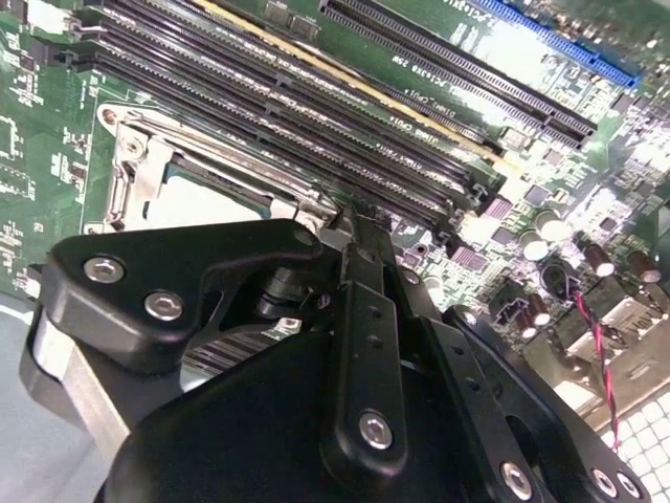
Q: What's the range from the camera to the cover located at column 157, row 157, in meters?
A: Close to 0.15 meters.
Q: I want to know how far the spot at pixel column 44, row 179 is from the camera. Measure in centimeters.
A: 17 centimeters or so.
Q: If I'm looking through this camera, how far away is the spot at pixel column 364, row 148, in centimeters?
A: Looks like 14 centimeters.
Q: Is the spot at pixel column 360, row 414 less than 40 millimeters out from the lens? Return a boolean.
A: false
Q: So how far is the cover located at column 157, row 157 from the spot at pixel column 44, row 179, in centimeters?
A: Close to 6 centimeters.
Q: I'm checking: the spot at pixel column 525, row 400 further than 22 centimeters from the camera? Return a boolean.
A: false
